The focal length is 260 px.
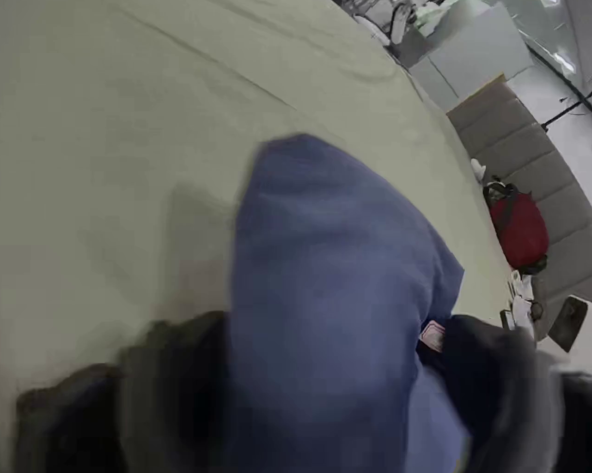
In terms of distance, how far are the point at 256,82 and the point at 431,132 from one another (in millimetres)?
553

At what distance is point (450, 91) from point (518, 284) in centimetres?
310.3

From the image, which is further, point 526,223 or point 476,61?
point 476,61

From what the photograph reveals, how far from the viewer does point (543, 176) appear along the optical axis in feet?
2.065

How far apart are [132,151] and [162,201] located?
0.030 m

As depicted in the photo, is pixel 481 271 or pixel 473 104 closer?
pixel 481 271

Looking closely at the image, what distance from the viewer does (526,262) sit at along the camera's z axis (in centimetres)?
57.2

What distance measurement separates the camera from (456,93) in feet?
8.370

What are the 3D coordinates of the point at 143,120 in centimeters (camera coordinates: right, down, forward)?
(-8.4, -5.7, 11.8)

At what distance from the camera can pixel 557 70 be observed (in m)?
3.490

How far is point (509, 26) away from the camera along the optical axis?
1.602 meters

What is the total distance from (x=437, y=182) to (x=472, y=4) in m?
3.639

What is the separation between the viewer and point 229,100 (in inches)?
6.43

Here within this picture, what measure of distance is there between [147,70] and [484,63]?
3614 millimetres

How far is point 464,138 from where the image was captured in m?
0.932

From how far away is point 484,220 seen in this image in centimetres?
58.4

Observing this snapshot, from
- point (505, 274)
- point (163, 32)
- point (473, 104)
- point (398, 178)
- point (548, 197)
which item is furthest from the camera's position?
point (473, 104)

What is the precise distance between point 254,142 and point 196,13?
0.513 feet

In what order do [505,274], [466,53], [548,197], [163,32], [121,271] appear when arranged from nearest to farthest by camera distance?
[121,271], [163,32], [505,274], [548,197], [466,53]

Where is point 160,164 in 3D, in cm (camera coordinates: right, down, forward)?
(-6.8, -3.3, 11.8)

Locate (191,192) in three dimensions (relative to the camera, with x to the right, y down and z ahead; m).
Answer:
(-0.053, -0.020, 0.124)

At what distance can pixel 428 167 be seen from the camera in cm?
40.5

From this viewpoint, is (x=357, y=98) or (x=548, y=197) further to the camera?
(x=548, y=197)
